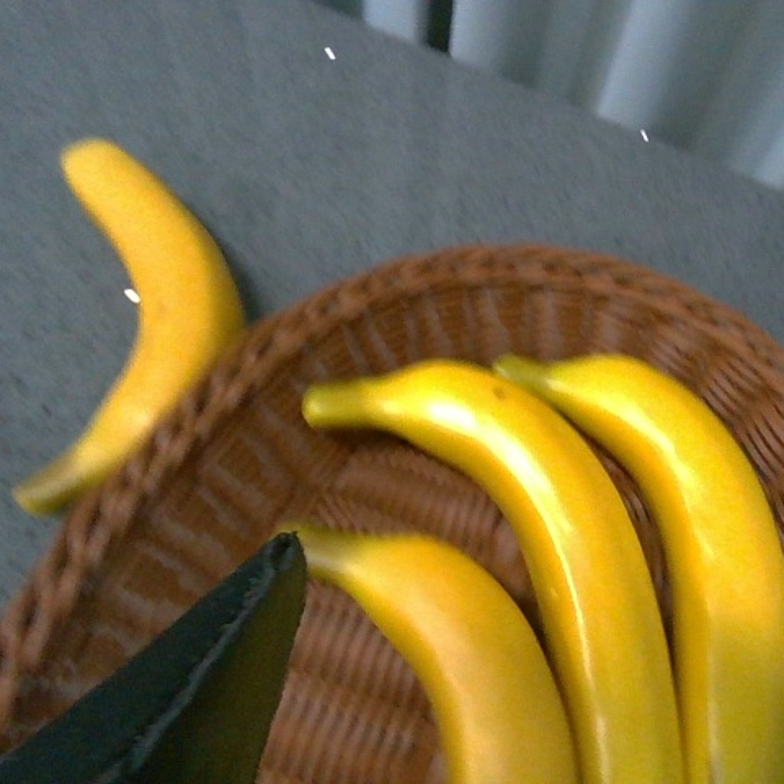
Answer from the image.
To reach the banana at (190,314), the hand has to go left.
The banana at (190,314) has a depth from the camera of 10.1 inches.
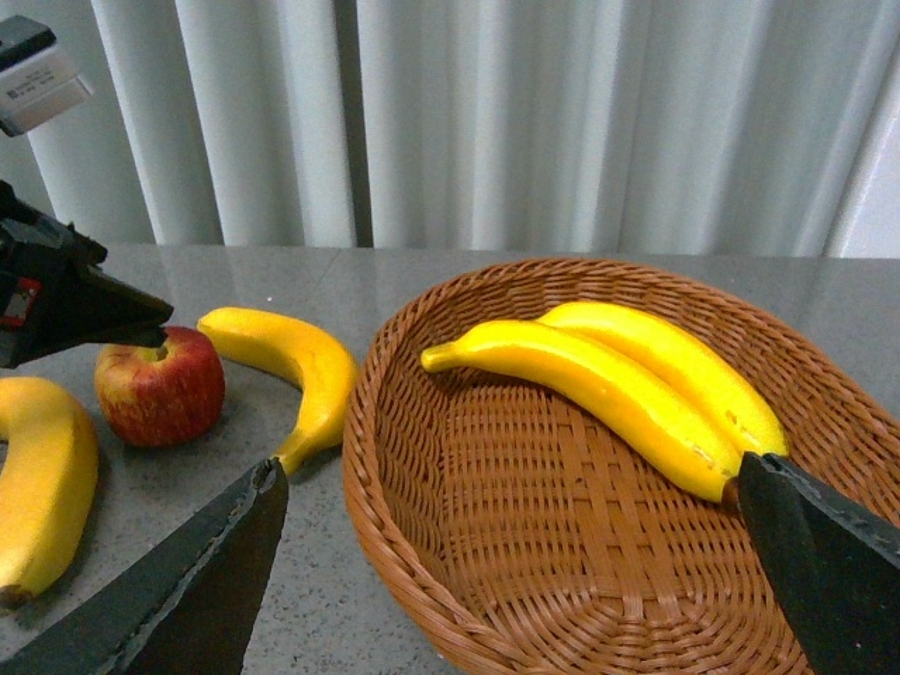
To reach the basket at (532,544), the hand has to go right.
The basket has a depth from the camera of 10.5 inches.
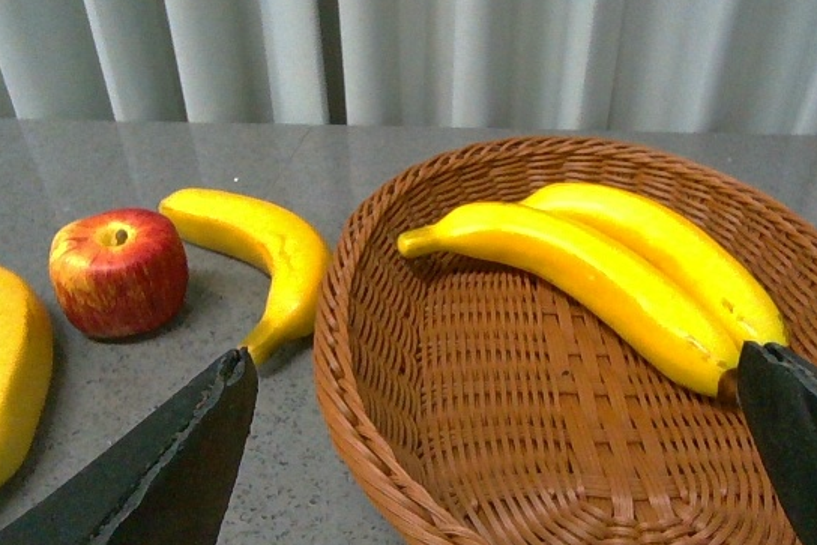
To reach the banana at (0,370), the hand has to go left.
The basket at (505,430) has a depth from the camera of 10.8 inches.
